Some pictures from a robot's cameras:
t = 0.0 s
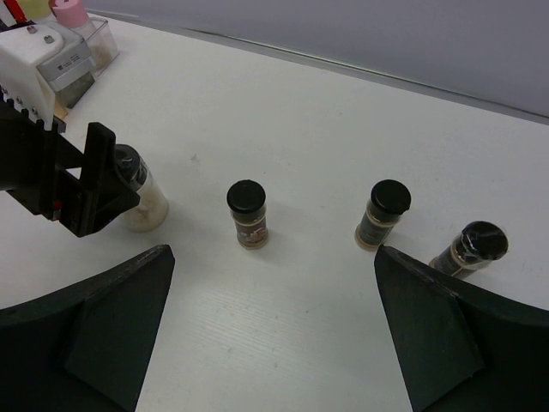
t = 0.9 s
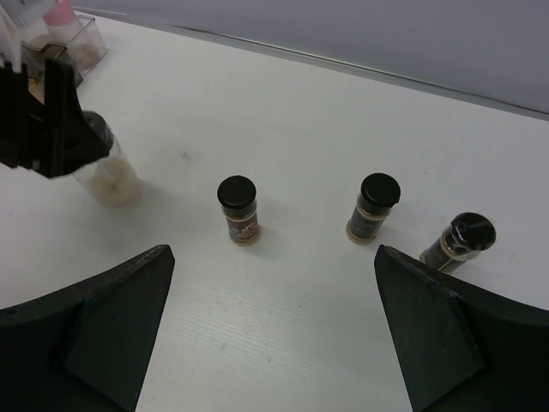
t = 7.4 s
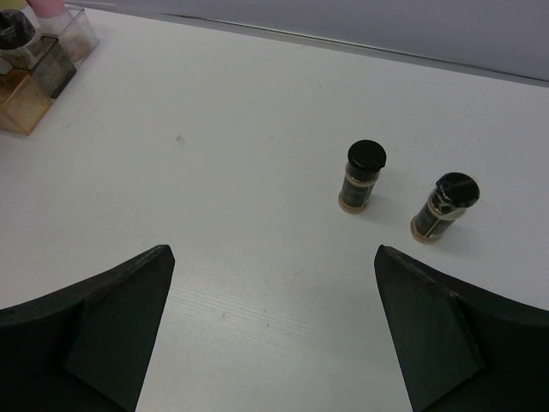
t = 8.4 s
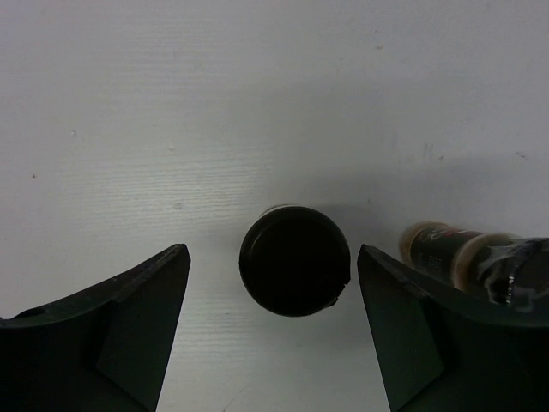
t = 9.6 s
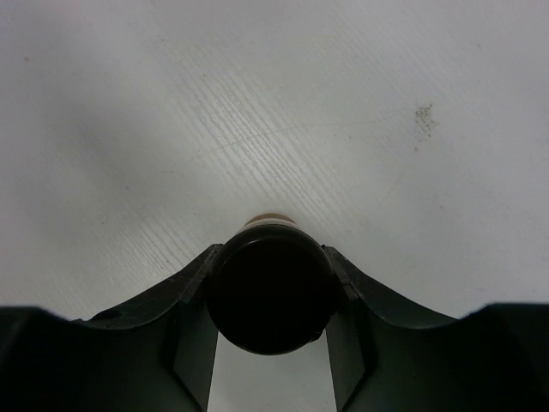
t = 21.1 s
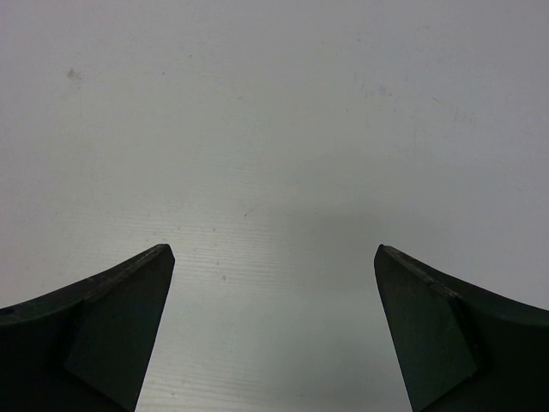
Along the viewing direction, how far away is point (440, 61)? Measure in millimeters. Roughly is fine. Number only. 413
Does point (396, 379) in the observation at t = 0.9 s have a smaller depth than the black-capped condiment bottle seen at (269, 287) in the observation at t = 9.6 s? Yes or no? no
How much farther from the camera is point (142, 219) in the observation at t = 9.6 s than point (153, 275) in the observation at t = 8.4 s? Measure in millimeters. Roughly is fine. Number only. 100
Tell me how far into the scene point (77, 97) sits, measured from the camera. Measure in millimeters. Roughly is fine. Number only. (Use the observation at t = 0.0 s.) 566
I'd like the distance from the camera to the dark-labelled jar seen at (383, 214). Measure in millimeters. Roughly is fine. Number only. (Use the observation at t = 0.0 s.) 347
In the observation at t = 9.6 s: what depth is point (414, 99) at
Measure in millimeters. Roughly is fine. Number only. 207
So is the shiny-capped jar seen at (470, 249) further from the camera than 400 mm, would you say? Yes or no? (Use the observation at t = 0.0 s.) no
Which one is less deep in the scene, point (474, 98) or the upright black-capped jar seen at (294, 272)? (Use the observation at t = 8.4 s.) upright black-capped jar seen at (294, 272)
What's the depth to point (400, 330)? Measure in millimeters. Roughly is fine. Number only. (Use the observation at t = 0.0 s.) 118
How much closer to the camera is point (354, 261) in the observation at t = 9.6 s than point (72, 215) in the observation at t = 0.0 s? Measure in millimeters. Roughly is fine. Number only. 85
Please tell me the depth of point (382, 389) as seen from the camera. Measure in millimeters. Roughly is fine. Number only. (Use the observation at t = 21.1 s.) 314
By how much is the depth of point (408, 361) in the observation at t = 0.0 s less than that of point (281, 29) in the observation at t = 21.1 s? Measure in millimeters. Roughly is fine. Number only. 311
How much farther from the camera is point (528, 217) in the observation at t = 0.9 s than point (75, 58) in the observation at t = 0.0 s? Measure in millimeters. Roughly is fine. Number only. 197
